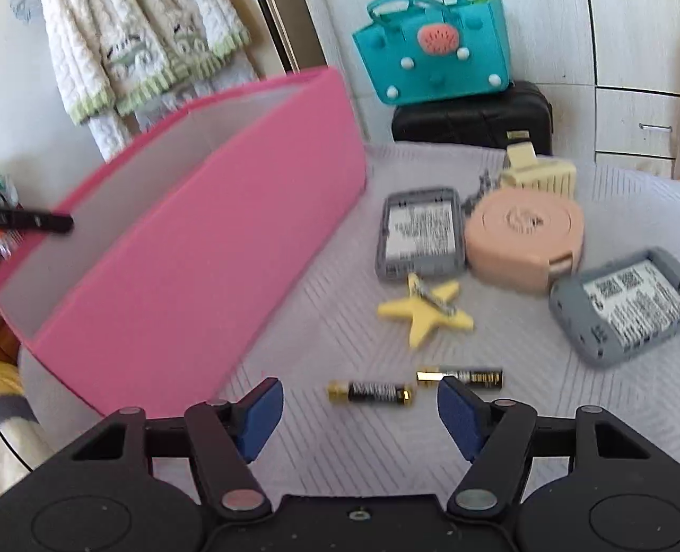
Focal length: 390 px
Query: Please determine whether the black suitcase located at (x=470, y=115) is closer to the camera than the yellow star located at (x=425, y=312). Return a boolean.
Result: False
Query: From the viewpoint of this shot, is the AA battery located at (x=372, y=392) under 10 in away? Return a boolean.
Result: True
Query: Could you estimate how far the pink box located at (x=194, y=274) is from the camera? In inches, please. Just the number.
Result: 8.0
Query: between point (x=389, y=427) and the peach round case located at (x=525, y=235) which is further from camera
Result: peach round case located at (x=525, y=235)
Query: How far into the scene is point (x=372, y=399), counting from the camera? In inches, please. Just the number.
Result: 7.6
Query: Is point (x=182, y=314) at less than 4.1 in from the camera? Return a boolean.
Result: False
